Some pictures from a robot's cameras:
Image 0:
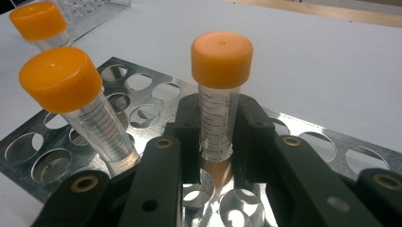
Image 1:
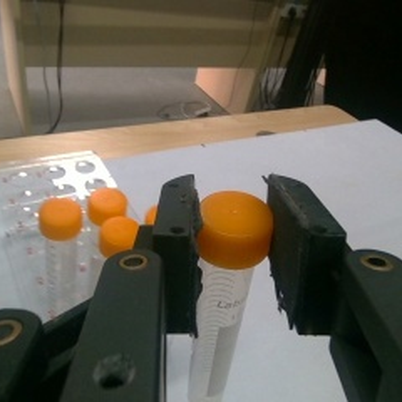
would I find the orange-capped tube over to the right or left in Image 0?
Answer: left
